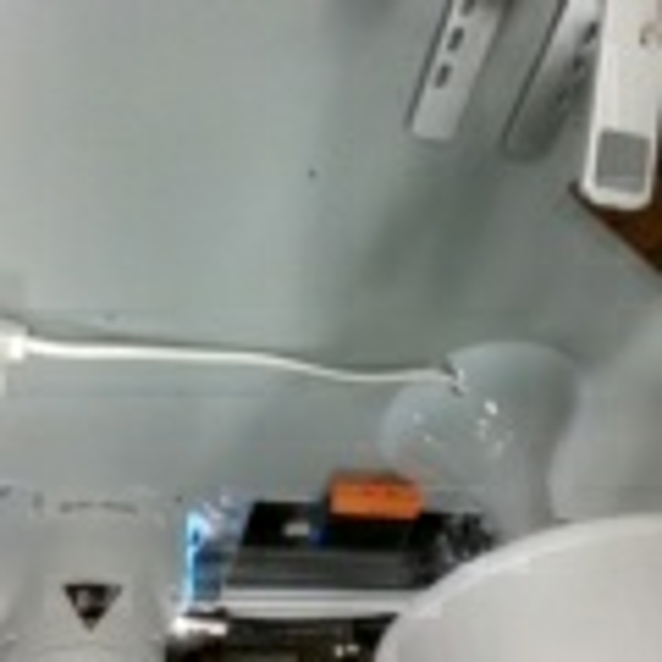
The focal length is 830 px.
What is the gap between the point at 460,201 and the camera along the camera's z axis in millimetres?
397

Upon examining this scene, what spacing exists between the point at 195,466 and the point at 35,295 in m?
0.141

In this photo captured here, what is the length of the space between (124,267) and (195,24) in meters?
0.118

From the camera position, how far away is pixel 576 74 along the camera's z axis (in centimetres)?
36.3

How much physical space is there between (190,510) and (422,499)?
149mm

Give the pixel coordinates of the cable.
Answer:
(206,355)

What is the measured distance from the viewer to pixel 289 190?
37.8cm

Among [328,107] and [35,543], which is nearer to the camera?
[328,107]

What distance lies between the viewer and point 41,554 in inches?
20.01

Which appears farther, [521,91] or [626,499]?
[626,499]

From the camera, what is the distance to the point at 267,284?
41.0 centimetres

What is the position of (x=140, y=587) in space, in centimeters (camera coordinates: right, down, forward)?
(-13.5, 14.3, 52.2)

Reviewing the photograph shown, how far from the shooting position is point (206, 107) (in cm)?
34.7

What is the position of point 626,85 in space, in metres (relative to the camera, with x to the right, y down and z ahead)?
(0.073, -0.074, 0.230)

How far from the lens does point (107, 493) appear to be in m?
0.487

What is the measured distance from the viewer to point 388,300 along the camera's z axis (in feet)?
1.408

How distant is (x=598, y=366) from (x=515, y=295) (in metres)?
0.084

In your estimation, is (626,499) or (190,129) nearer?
(190,129)
